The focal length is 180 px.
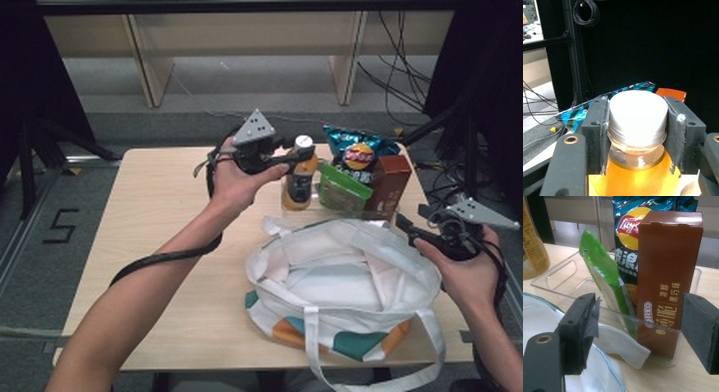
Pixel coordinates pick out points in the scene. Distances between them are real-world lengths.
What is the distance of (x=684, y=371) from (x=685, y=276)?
0.150 m

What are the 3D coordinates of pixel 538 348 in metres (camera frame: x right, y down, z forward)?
(-0.028, 0.018, 0.060)

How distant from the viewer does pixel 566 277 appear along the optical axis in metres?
0.459

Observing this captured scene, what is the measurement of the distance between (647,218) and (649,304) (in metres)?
0.091

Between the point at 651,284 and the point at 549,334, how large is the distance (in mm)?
133

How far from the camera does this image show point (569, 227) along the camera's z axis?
270.2 centimetres

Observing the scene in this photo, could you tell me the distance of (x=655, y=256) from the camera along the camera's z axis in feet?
0.537

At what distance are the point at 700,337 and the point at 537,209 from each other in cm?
158.6

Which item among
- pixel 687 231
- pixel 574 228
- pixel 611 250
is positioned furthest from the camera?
pixel 574 228

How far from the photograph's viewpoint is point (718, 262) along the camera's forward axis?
1711 mm

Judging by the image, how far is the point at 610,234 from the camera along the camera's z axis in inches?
68.75

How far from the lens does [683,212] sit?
166 mm

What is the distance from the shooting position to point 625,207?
25.4 cm

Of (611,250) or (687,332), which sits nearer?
(687,332)

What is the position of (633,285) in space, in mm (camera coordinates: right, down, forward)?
(18, -13, 267)

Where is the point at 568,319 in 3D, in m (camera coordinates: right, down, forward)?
(-0.021, 0.010, 0.071)

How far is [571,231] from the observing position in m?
2.573

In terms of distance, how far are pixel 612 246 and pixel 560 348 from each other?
183.3 cm

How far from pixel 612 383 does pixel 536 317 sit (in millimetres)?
166

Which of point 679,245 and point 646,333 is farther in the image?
point 646,333

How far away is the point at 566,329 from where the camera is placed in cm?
6.8

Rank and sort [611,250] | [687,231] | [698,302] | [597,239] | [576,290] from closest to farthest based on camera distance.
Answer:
1. [698,302]
2. [687,231]
3. [597,239]
4. [576,290]
5. [611,250]

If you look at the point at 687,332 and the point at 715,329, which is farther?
the point at 687,332
